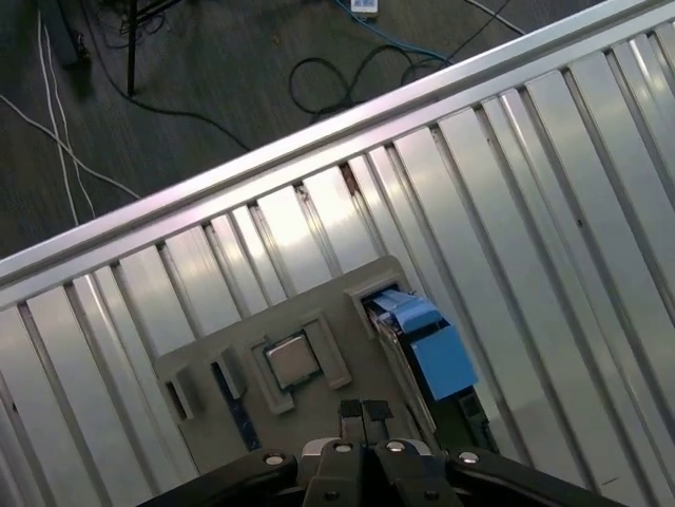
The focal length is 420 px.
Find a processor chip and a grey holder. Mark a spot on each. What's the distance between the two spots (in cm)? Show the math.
Processor chip: at (292, 358), depth ≈ 31.4 cm
Grey holder: at (227, 342), depth ≈ 32.2 cm
Offset across the image ≈ 5.2 cm
Depth offset = 32.2 - 31.4 = 0.8 cm
Distance = √(offset across the image² + depth offset²) = √(5.2² + 0.8²) = 5.3 cm
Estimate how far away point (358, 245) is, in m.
0.34
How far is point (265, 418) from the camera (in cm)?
32.2
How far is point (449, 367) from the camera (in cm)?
17.5
